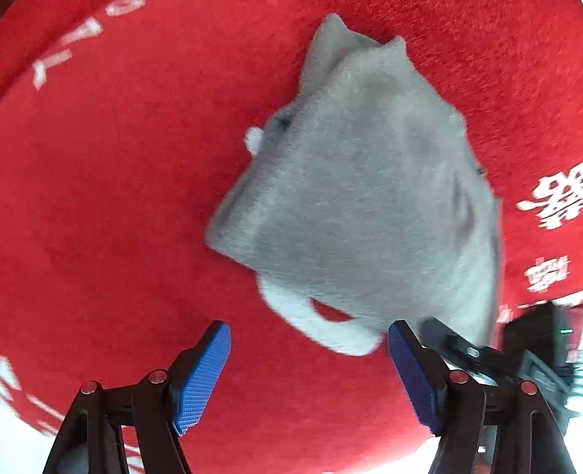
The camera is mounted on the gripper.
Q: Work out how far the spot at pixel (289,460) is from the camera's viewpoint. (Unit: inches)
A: 5.2 in
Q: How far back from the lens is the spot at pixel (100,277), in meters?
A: 0.096 m
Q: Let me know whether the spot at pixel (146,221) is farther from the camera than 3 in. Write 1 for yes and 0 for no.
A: 1
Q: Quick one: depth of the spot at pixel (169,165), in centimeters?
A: 11.6 cm
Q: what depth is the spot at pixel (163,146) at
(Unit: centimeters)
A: 11.5 cm
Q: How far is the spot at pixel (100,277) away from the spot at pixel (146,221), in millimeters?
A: 35 mm
